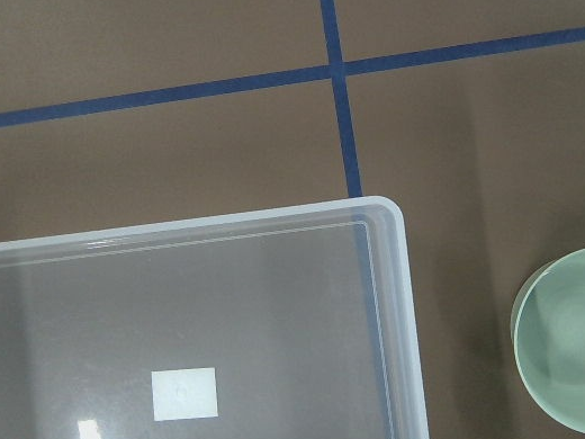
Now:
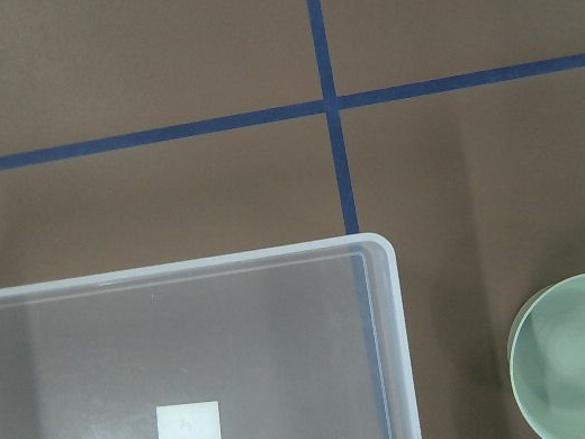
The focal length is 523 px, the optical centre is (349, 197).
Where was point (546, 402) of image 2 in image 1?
[548, 376]
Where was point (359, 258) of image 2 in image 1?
[362, 227]
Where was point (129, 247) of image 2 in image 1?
[127, 209]
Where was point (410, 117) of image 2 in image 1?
[417, 84]
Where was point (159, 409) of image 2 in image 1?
[154, 373]
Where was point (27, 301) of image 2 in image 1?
[20, 262]
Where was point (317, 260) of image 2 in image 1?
[319, 227]
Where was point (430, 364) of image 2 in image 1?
[431, 335]
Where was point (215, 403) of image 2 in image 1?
[212, 369]
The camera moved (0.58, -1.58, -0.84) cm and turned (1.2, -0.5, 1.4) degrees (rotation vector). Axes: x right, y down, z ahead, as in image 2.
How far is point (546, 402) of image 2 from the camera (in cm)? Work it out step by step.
In image 1: (548, 376)
Lens distortion: small
Corrected for the turn = (548, 376) rotated by (-1.2, 0.5, -1.4) degrees = (559, 384)
Disparity in y = 384 - 402 = -18 px
Pixels from centre = 384 - 197 = 187 px
Depth = (focal length * move down - pixels from centre * move ahead) / disparity = (523 * (-1.58) - 187 * (-0.84)) / (-18) = (-826.34 - (-157.08)) / (-18) = -669.26 / (-18) = 37.2 cm
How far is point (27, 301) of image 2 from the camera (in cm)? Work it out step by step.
In image 1: (20, 262)
Lens distortion: small
Corrected for the turn = (20, 262) rotated by (-1.2, 0.5, -1.4) degrees = (27, 281)
Disparity in y = 281 - 301 = -20 px
Pixels from centre = 281 - 197 = 84 px
Depth = (focal length * move down - pixels from centre * move ahead) / disparity = (523 * (-1.58) - 84 * (-0.84)) / (-20) = (-826.34 - (-70.56)) / (-20) = -755.78 / (-20) = 37.8 cm
